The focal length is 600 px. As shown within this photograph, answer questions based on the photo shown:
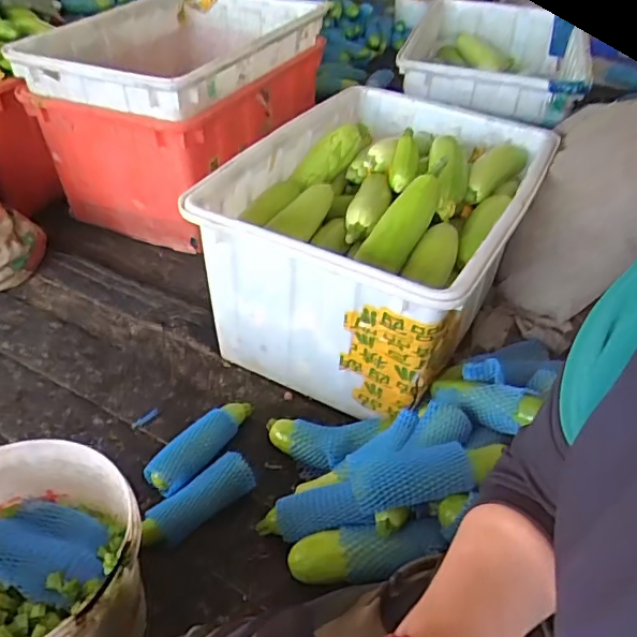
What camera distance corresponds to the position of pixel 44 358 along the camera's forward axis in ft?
3.868

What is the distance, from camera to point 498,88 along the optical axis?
1.434m

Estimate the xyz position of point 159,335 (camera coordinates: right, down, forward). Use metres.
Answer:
(-0.326, 0.034, 1.233)

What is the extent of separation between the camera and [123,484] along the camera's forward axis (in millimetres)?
709

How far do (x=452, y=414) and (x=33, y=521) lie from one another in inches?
23.06

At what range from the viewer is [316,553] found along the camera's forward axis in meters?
0.851

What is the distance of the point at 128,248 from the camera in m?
1.455

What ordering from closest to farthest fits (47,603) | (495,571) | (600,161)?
1. (495,571)
2. (47,603)
3. (600,161)

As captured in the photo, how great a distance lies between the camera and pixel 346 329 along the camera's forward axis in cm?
94.6

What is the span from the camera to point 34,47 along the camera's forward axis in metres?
1.289

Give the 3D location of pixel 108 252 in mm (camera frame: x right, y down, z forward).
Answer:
(-487, -153, 1399)

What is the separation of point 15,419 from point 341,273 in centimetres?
63.9

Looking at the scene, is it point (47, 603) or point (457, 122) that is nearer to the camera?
point (47, 603)

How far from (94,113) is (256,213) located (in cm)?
45.8

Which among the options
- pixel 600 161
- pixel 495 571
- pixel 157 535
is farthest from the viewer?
pixel 600 161

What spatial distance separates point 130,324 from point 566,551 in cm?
107.9

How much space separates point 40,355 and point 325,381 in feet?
1.891

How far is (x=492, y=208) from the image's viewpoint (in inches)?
44.76

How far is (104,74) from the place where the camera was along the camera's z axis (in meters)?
1.214

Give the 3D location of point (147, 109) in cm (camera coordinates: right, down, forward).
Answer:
(-35.7, -43.5, 125.6)

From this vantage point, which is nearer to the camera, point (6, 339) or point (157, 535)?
point (157, 535)

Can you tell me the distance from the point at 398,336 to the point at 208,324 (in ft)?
1.663

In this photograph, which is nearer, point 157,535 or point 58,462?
point 58,462
